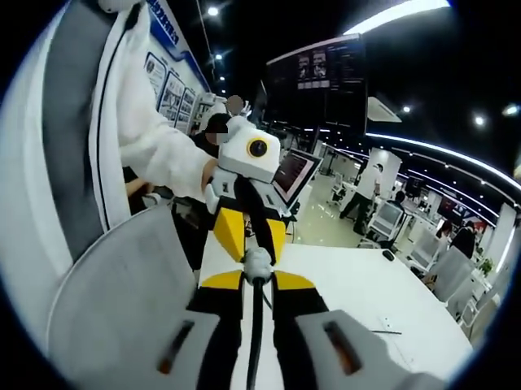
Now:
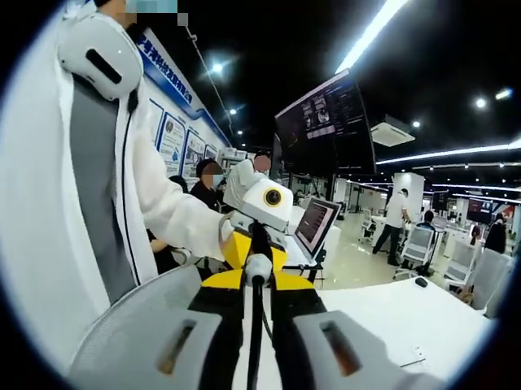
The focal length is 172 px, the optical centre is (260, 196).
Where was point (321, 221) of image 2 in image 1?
[299, 172]
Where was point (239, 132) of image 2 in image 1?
[221, 78]
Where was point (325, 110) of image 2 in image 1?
[323, 65]
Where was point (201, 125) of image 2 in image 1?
[183, 68]
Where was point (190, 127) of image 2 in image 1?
[172, 68]
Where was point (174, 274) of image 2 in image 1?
[146, 216]
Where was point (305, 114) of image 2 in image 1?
[300, 65]
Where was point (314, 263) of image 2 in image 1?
[289, 214]
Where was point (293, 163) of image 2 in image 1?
[277, 111]
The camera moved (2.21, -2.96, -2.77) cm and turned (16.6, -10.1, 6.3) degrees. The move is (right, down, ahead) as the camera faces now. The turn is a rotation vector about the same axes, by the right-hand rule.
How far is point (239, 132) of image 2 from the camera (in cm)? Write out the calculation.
In image 1: (221, 78)
Lens distortion: too large to triangulate
Depth by eye: about 460.3 cm
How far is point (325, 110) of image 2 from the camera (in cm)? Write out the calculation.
In image 1: (323, 65)
Lens distortion: too large to triangulate
Depth by eye: about 54.3 cm
